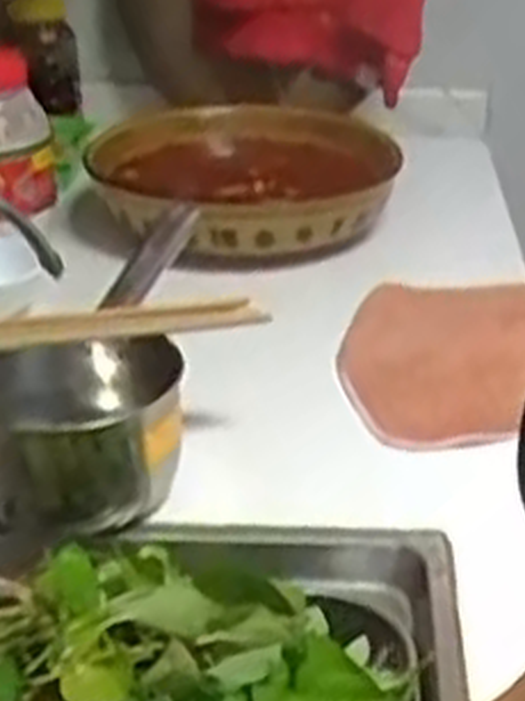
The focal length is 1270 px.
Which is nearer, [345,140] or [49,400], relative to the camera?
[49,400]

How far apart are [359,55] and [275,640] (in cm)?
84.6

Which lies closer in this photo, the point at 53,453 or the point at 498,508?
the point at 53,453

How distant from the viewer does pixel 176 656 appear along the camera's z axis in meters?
0.669

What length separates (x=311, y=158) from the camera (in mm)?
1382

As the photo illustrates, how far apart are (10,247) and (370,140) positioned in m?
0.428

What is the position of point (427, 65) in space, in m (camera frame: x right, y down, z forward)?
(0.185, -0.318, 1.429)

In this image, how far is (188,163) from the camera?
4.415 feet

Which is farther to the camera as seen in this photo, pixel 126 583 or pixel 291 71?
pixel 291 71

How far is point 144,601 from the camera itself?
68.4cm

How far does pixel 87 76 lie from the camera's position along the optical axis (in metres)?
1.564

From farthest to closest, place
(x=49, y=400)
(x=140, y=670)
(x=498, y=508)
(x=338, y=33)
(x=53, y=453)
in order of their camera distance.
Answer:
1. (x=498, y=508)
2. (x=338, y=33)
3. (x=49, y=400)
4. (x=53, y=453)
5. (x=140, y=670)

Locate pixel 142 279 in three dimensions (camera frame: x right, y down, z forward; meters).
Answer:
(-0.089, -0.053, 0.964)

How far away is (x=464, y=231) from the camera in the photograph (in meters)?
1.547

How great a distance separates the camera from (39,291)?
3.637ft

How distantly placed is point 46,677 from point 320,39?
2.905 ft

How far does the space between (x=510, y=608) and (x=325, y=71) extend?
0.715 meters

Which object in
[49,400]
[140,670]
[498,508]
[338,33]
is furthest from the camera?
[498,508]

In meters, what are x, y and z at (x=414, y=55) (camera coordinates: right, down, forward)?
(0.169, -0.325, 1.416)

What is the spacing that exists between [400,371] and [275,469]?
507mm

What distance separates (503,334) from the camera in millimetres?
1088

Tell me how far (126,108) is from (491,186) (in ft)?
1.559

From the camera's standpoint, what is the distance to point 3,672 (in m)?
0.691
